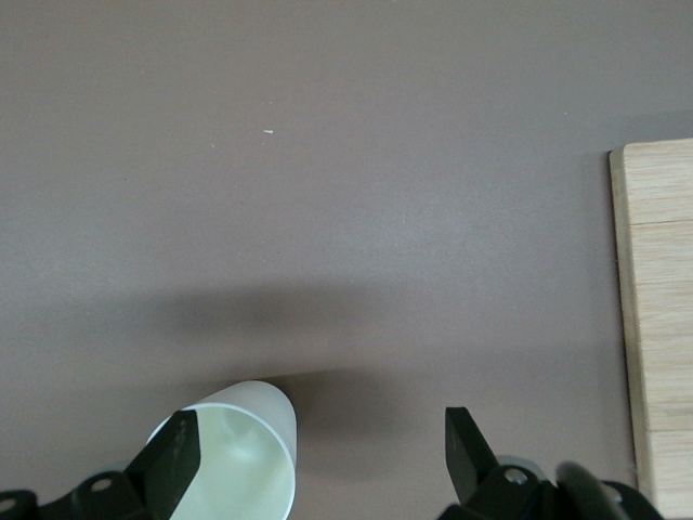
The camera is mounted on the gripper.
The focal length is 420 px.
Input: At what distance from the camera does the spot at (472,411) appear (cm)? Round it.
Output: 28 cm or so.
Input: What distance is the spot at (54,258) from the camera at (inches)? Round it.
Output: 11 in from the camera.
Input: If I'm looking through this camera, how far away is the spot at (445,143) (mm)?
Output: The camera is 282 mm from the spot at (445,143).
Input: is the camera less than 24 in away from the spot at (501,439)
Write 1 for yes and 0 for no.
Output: 1
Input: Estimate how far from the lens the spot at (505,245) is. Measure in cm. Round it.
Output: Estimated at 28 cm.
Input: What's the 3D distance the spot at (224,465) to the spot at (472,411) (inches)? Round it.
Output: ~6 in
